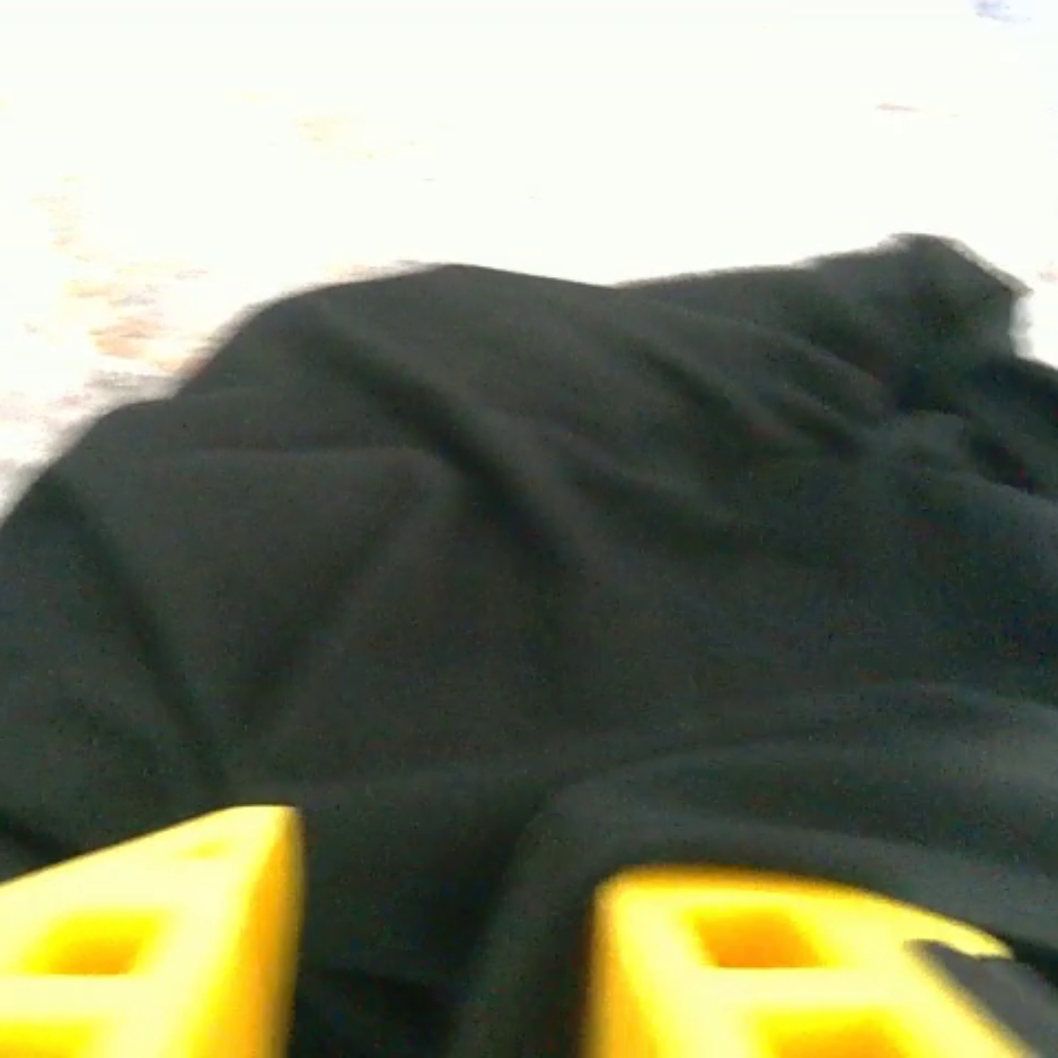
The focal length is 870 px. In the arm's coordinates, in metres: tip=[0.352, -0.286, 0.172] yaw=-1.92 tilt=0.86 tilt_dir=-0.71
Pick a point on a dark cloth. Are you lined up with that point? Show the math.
Dark cloth: pixel (545, 583)
Spot straight below the gripper: (201, 842)
Error right in the image ≈ 0.088 m
Error up in the image ≈ 0.072 m
Image right, in the arm's axes = (cos(yaw), sin(yaw)) = (cos(-1.92), sin(-1.92)) = (-0.342, -0.940)
Image up, in the arm's axes = (-sin(yaw), cos(yaw)) = (0.940, -0.342)
Move = error right × image right + error up × image up = 0.088 × (-0.342, -0.940) + 0.072 × (0.940, -0.342) = (0.038, -0.107) m
Target = tip + move = (0.352, -0.286) + (0.038, -0.107) = (0.390, -0.393) m
Distance to move = √(0.038² + (-0.107)²) = 0.114 m
Lined up (within 0.02 m)? 0.114 ≥ 0.02, so no
